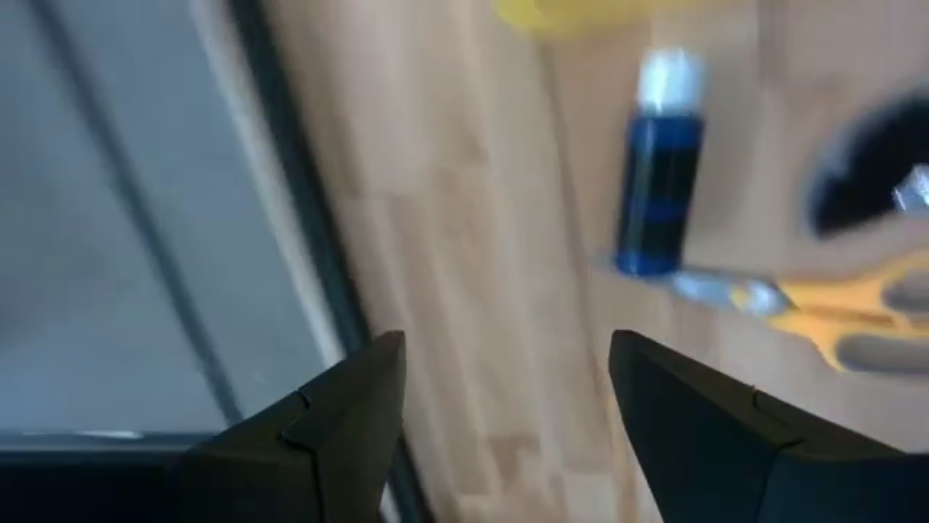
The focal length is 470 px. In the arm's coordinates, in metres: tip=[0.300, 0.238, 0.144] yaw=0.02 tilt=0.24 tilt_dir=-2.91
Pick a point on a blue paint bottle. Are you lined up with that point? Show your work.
Blue paint bottle: pixel (665, 124)
Spot straight below the gripper: (558, 190)
Error right in the picture ≈ 0.046 m
Error up in the picture ≈ 0.037 m
Picture right, in the arm's axes = (cos(yaw), sin(yaw)) = (cos(0.02), sin(0.02)) = (1.000, 0.020)
Picture up, in the arm's axes = (-sin(yaw), cos(yaw)) = (-0.020, 1.000)
Move = error right × picture right + error up × picture up = 0.046 × (1.000, 0.020) + 0.037 × (-0.020, 1.000) = (0.045, 0.038) m
Target = tip + move = (0.300, 0.238) + (0.045, 0.038) = (0.345, 0.276) m
Distance to move = √(0.045² + 0.038²) = 0.059 m
Lined up (within 0.02 m)? 0.059 ≥ 0.02, so no
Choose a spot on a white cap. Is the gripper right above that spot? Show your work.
White cap: pixel (672, 74)
Spot straight below the gripper: (558, 190)
Error right in the picture ≈ 0.047 m
Error up in the picture ≈ 0.057 m
Picture right, in the arm's axes = (cos(yaw), sin(yaw)) = (cos(0.02), sin(0.02)) = (1.000, 0.020)
Picture up, in the arm's axes = (-sin(yaw), cos(yaw)) = (-0.020, 1.000)
Move = error right × picture right + error up × picture up = 0.047 × (1.000, 0.020) + 0.057 × (-0.020, 1.000) = (0.046, 0.058) m
Target = tip + move = (0.300, 0.238) + (0.046, 0.058) = (0.346, 0.296) m
Distance to move = √(0.046² + 0.058²) = 0.074 m
Lined up (within 0.02 m)? 0.074 ≥ 0.02, so no
